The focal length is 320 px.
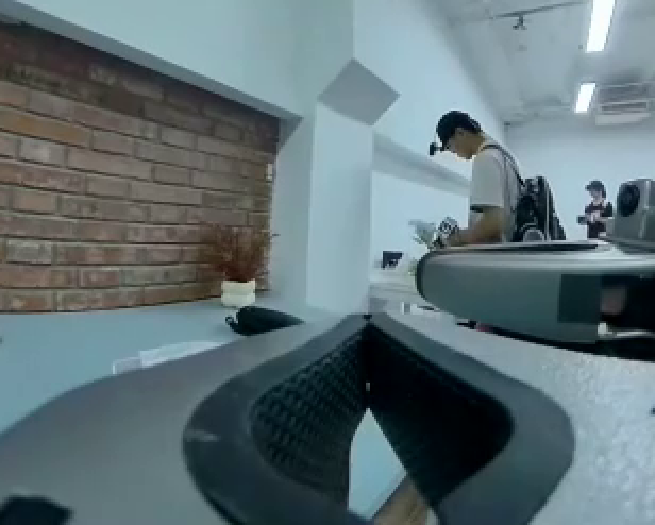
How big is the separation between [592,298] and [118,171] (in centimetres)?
99.0

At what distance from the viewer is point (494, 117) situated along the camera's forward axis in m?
4.19

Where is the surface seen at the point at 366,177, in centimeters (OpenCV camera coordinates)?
(17.5, -37.5, 139.4)

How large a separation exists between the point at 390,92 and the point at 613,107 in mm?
5256

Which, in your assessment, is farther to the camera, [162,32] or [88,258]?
[88,258]

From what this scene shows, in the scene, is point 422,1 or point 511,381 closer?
point 511,381

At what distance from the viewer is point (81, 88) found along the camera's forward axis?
0.65 meters

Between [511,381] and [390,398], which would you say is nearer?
[511,381]

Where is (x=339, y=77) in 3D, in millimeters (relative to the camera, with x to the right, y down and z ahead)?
(34, -670, 1039)

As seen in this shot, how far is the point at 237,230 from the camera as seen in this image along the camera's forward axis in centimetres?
114.2

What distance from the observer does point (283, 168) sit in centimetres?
120.2

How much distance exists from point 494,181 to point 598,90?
4.98 meters

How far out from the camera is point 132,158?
0.81 meters

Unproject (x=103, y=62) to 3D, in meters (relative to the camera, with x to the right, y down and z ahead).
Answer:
(-0.631, -0.488, 0.668)

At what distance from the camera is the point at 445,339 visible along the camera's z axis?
94mm

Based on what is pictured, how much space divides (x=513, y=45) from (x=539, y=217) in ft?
10.70

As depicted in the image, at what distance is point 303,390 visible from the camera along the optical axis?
8.0 cm

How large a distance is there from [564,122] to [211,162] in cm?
584.8

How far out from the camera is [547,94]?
12.553ft

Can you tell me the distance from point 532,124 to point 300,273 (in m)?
5.52

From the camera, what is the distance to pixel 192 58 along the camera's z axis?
744mm

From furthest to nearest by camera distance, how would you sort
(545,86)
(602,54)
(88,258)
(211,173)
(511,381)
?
1. (545,86)
2. (602,54)
3. (211,173)
4. (88,258)
5. (511,381)

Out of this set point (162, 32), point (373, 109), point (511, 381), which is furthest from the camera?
point (373, 109)
